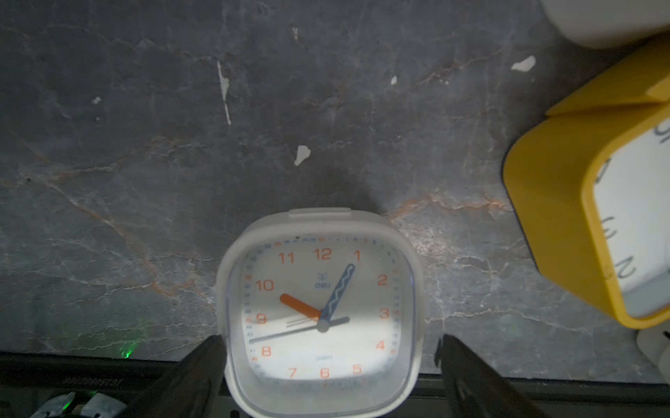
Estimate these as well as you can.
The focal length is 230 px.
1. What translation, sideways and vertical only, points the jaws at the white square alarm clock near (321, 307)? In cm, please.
0.5 centimeters to the left; 0.1 centimeters up
